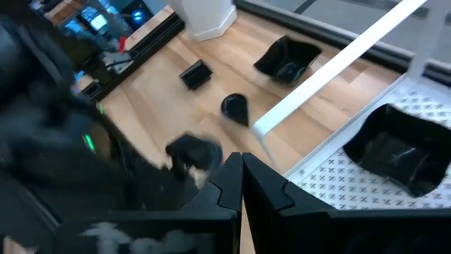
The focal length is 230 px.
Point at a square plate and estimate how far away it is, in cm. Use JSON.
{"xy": [285, 60], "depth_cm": 41.6}
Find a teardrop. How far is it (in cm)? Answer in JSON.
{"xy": [236, 107], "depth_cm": 39.9}
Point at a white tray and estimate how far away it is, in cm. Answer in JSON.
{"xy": [331, 176], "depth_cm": 29.2}
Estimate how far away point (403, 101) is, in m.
0.302
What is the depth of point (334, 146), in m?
0.308
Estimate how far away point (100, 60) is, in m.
0.581
